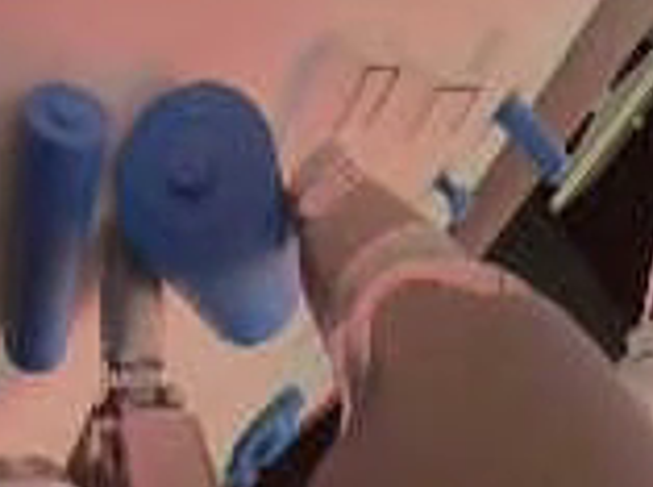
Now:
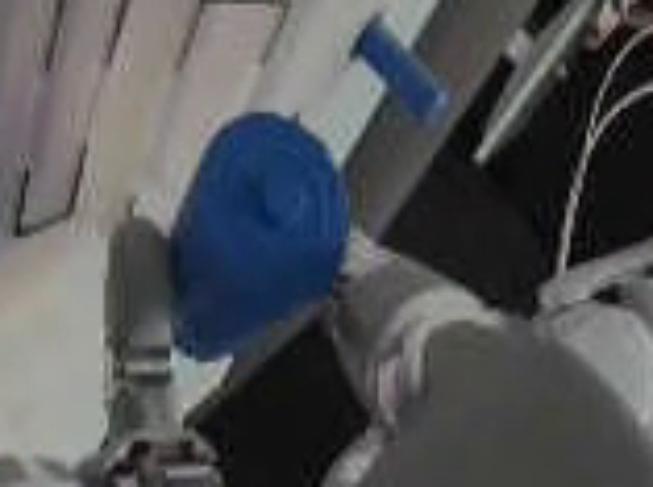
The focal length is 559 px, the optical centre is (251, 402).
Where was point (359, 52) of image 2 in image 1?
[500, 120]
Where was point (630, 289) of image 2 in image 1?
out of view
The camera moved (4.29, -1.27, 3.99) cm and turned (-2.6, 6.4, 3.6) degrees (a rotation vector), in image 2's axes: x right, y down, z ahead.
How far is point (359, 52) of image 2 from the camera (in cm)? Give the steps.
Match in image 1: (500, 120)
Lens distortion: too large to triangulate
Estimated depth ~ 21.6 cm
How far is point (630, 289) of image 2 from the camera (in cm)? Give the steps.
Match in image 1: out of view, so can't triangulate
Estimated depth ~ 33.0 cm
